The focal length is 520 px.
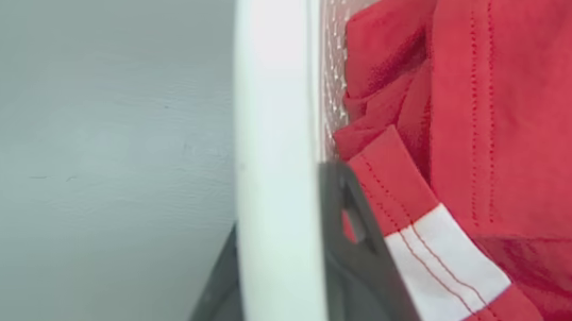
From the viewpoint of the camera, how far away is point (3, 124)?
0.323 metres

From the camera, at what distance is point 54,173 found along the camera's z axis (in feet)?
1.064

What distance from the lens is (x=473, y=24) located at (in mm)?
133

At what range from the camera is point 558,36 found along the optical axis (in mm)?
126

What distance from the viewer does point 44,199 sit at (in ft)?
1.060

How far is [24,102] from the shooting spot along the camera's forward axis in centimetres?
32.4

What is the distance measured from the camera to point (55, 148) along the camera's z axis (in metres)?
0.325

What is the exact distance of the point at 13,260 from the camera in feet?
1.054

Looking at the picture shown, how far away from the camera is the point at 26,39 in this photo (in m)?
0.326
